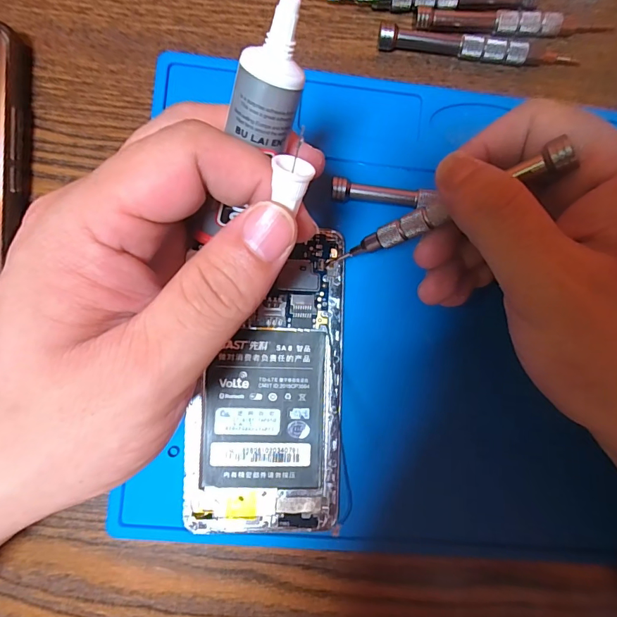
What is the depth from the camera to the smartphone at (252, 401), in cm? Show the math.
Opposite edges: (321, 230), (315, 532)
Physical size across the view ~ 14.3 cm
Size in pixels = sqrt((321 - 315)**2 + (532 - 230)**2) = 302 px
Focal length ~ 410 px
Depth = focal length * physical size / size in pixels = 410 * 14.3 / 302 = 19.4 cm
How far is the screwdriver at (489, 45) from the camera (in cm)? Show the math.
Opposite edges: (377, 37), (575, 60)
Physical size across the view ~ 9.9 cm
Size in pixels = sqrt((575 - 377)**2 + (60 - 37)**2) = 199 px
Depth = focal length * physical size / size in pixels = 410 * 9.9 / 199 = 20.4 cm
